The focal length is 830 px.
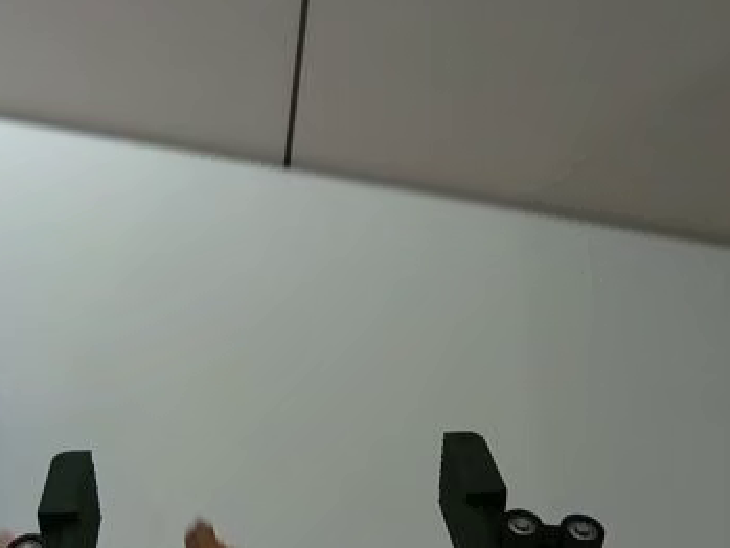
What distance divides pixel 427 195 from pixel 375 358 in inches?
6.37

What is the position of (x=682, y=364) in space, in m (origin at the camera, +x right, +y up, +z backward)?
(0.165, -0.048, -0.462)

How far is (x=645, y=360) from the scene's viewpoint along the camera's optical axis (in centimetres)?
46.1

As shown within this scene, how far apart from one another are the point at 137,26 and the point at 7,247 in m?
0.174

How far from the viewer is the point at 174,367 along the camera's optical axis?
0.411 meters

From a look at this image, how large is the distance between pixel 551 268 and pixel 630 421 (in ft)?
0.389

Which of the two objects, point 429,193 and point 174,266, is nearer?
point 174,266

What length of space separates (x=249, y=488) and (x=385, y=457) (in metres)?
0.065

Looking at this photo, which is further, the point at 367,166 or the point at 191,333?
the point at 367,166

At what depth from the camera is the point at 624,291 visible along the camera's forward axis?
505 millimetres

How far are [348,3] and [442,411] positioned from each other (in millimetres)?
255

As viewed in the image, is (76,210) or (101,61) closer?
(76,210)

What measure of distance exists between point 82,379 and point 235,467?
9.2cm

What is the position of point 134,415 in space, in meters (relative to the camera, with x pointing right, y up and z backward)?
(-0.110, -0.068, -0.384)

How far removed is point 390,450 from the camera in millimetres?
389

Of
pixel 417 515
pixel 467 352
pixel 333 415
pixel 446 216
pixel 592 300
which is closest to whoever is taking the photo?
pixel 417 515

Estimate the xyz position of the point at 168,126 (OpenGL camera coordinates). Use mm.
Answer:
(-140, 105, -573)

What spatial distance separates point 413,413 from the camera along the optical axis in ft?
1.342

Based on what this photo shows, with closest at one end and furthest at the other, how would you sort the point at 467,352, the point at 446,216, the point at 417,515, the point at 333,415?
1. the point at 417,515
2. the point at 333,415
3. the point at 467,352
4. the point at 446,216

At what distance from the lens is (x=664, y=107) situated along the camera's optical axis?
1.711 ft

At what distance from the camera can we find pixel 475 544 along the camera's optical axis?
161mm

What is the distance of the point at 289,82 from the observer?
0.541m

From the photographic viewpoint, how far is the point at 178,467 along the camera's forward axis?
0.364 metres
